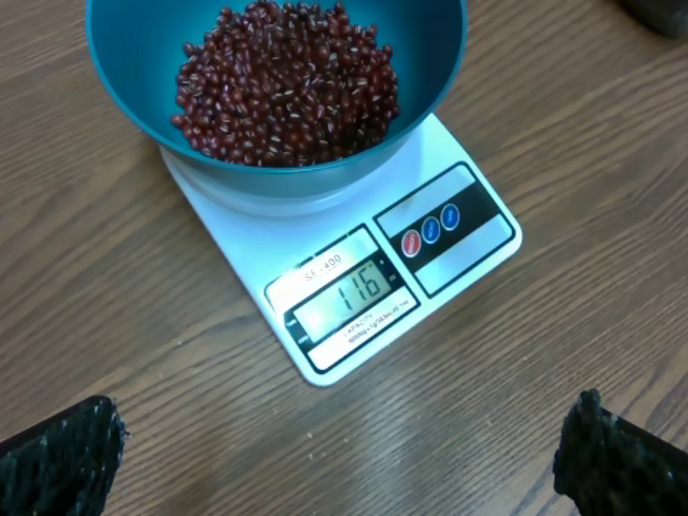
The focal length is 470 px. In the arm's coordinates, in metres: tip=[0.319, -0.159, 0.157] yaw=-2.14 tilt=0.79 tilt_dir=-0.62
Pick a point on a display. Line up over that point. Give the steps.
Display: pixel (338, 303)
Spot straight below the gripper: (330, 422)
Error right in the image ≈ 0.003 m
Error up in the image ≈ 0.061 m
Image right, in the arm's axes = (cos(yaw), sin(yaw)) = (cos(-2.14), sin(-2.14)) = (-0.539, -0.842)
Image up, in the arm's axes = (-sin(yaw), cos(yaw)) = (0.842, -0.539)
Move = error right · image right + error up · image up = 0.003 · (-0.539, -0.842) + 0.061 · (0.842, -0.539) = (0.050, -0.035) m
New position = tip + move = (0.319, -0.159) + (0.050, -0.035) = (0.369, -0.194) m
Length of the move = √(0.050² + (-0.035)²) = 0.061 m
Lined up before the move (within 0.02 m)? 0.061 ≥ 0.02, so no
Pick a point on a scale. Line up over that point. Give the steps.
Scale: pixel (351, 258)
Spot straight below the gripper: (330, 422)
Error right in the image ≈ 0.009 m
Error up in the image ≈ 0.086 m
Image right, in the arm's axes = (cos(yaw), sin(yaw)) = (cos(-2.14), sin(-2.14)) = (-0.539, -0.842)
Image up, in the arm's axes = (-sin(yaw), cos(yaw)) = (0.842, -0.539)
Move = error right · image right + error up · image up = 0.009 · (-0.539, -0.842) + 0.086 · (0.842, -0.539) = (0.068, -0.054) m
New position = tip + move = (0.319, -0.159) + (0.068, -0.054) = (0.387, -0.213) m
Length of the move = √(0.068² + (-0.054)²) = 0.087 m
Lined up before the move (within 0.02 m)? 0.087 ≥ 0.02, so no
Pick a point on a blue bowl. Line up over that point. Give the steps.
Blue bowl: pixel (138, 29)
Spot straight below the gripper: (330, 422)
Error right in the image ≈ -0.100 m
Error up in the image ≈ 0.181 m
Image right, in the arm's axes = (cos(yaw), sin(yaw)) = (cos(-2.14), sin(-2.14)) = (-0.539, -0.842)
Image up, in the arm's axes = (-sin(yaw), cos(yaw)) = (0.842, -0.539)
Move = error right · image right + error up · image up = -0.100 · (-0.539, -0.842) + 0.181 · (0.842, -0.539) = (0.206, -0.013) m
New position = tip + move = (0.319, -0.159) + (0.206, -0.013) = (0.525, -0.172) m
Length of the move = √(0.206² + (-0.013)²) = 0.206 m
Lined up before the move (within 0.02 m)? 0.206 ≥ 0.02, so no
